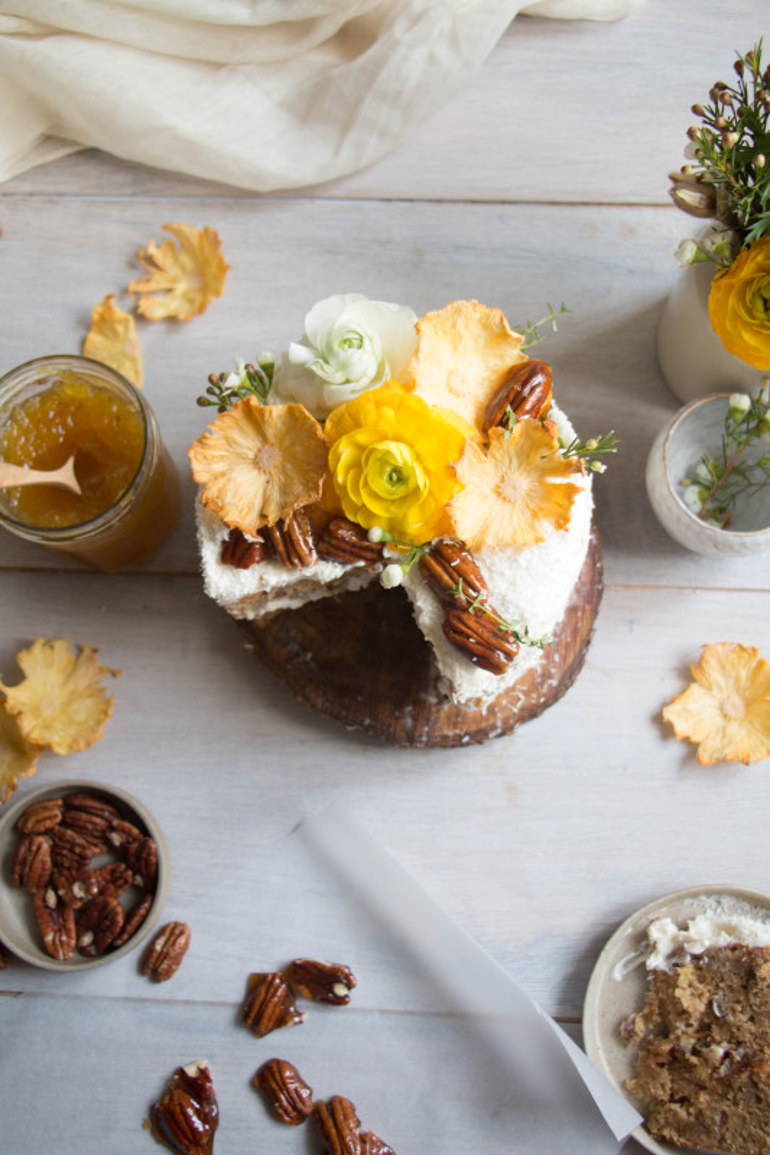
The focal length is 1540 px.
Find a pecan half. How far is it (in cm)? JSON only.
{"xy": [480, 640], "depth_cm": 73.6}
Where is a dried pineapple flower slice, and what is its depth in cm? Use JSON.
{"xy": [259, 464], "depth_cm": 72.7}
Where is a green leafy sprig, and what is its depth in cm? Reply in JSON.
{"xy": [499, 620], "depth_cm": 73.3}
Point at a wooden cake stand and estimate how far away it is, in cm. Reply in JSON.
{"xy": [399, 666], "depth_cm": 83.1}
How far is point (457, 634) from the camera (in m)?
0.74
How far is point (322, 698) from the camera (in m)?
0.83
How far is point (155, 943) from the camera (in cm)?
84.4
